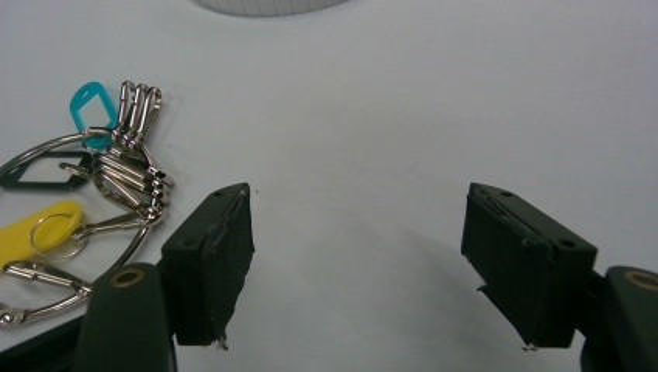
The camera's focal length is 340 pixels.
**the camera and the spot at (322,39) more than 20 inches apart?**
No.

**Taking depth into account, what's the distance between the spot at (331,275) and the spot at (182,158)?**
3.5 inches.

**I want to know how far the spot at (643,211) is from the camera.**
4.8 inches.

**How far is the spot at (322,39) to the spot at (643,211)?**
6.5 inches.

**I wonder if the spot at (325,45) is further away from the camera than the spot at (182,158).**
Yes.

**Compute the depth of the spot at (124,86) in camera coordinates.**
6.7 inches.

